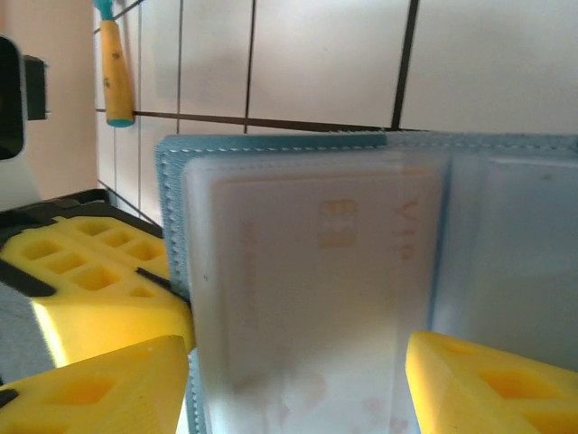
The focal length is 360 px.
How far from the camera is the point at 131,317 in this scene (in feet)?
0.313

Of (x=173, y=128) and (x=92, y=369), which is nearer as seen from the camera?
(x=92, y=369)

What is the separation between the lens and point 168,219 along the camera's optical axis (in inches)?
3.43

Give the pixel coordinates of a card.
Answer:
[325,271]

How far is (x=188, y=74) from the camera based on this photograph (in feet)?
0.838

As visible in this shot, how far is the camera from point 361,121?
0.450 ft

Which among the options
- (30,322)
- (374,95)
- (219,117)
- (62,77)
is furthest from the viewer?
(62,77)

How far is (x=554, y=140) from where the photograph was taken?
0.290 feet

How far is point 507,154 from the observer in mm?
98

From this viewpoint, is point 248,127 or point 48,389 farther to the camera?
point 248,127

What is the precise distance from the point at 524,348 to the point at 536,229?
0.032 metres

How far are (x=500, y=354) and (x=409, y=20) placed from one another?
105 millimetres

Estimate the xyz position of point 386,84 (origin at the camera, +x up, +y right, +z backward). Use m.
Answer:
(0.049, 0.035, -0.127)

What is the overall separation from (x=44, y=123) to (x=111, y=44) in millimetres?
258

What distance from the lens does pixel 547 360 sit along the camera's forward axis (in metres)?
0.089

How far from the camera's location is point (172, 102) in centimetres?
28.1

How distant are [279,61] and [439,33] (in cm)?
8.4

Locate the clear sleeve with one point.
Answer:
(217, 298)

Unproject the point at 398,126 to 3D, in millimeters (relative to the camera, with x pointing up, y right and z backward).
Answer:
(33, 39, -125)
